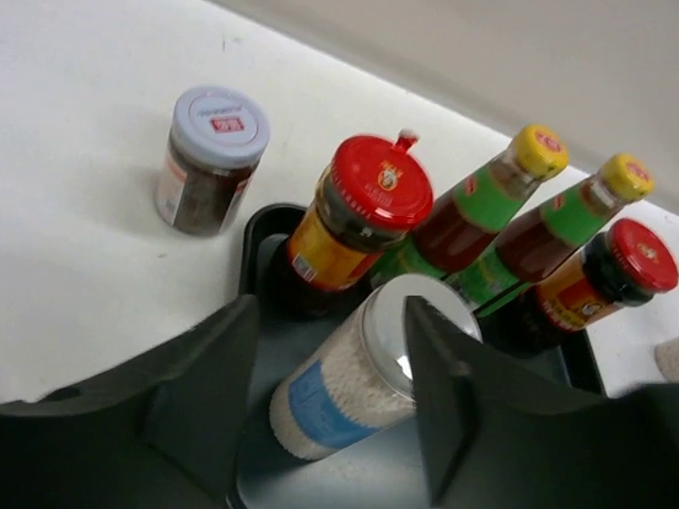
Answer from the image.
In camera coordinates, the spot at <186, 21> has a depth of 49 cm.
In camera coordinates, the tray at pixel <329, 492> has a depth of 31 cm.
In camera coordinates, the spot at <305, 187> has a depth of 44 cm.
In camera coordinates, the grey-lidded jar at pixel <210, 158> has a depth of 29 cm.
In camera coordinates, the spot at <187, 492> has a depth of 8 cm.
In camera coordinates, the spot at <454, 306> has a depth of 23 cm.
